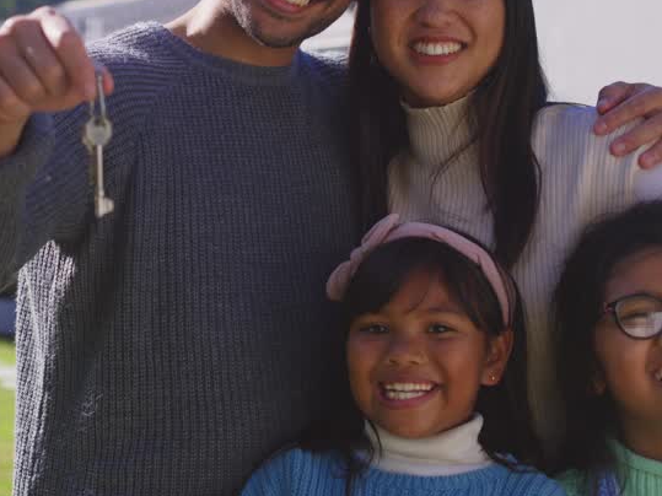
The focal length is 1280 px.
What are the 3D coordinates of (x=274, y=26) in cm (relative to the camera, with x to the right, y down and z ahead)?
(-9, -36, 206)

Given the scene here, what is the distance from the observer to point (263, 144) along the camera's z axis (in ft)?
6.77

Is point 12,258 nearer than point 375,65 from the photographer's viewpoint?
Yes

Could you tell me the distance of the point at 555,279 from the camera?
2.21 m

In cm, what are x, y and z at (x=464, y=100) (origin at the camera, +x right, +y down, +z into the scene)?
(23, -26, 225)

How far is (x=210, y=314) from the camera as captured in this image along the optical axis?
1.92m

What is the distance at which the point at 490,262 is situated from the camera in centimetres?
212

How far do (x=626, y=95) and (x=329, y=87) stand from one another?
1.72ft

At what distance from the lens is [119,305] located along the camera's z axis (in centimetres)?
186

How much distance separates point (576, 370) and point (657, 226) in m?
0.28

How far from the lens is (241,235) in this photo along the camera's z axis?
1.97 meters

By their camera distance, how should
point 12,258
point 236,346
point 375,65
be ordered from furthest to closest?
point 375,65
point 236,346
point 12,258

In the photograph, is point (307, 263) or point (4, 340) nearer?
point (307, 263)

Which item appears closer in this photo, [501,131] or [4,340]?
[501,131]

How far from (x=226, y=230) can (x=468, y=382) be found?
1.54 ft

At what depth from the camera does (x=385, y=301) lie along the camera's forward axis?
80.1 inches

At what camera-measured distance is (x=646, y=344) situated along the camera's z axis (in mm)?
2099

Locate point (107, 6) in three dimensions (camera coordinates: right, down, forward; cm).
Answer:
(-306, -330, 1715)

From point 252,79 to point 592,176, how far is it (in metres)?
0.60

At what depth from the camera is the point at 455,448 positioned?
6.73 ft

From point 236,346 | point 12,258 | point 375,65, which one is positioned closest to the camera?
point 12,258

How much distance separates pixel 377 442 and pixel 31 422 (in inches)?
21.7

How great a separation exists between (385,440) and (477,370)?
188mm
